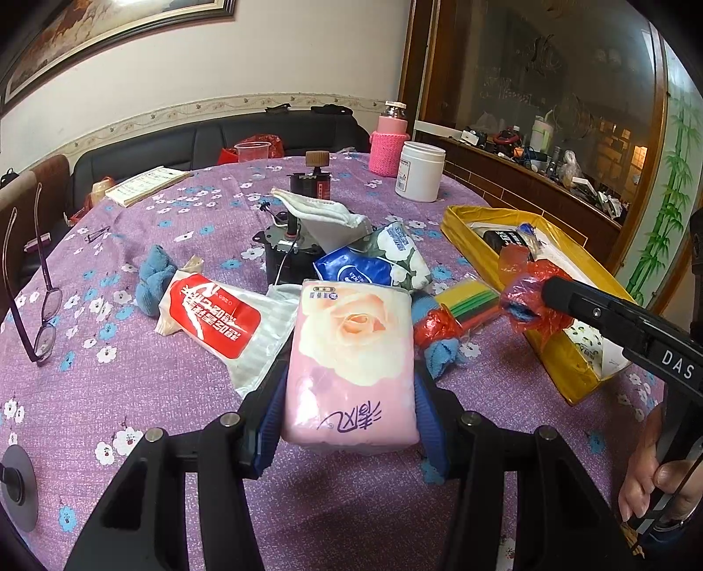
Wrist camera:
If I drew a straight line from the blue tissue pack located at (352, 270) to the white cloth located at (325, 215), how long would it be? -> about 1.7 in
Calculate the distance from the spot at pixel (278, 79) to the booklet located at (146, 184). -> about 51.5 in
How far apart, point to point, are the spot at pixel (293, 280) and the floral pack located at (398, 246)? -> about 3.5 in
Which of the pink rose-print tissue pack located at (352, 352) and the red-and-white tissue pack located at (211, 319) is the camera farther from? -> the red-and-white tissue pack
